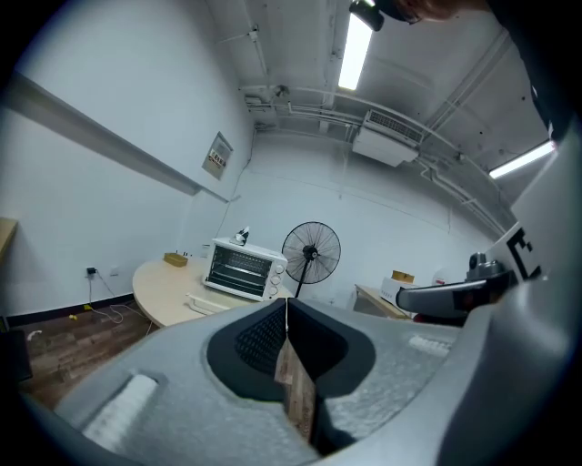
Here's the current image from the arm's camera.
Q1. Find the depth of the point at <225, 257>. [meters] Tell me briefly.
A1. The depth of the point at <225, 257> is 0.907 meters.

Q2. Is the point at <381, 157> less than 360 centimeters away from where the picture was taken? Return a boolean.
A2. true

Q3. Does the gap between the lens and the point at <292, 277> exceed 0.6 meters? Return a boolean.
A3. true

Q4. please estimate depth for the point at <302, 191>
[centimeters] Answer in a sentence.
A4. From where the picture was taken, the point at <302, 191> is about 224.6 centimeters away.

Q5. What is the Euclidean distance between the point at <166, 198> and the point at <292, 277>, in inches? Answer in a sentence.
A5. The actual distance between the point at <166, 198> and the point at <292, 277> is close to 68.1 inches.

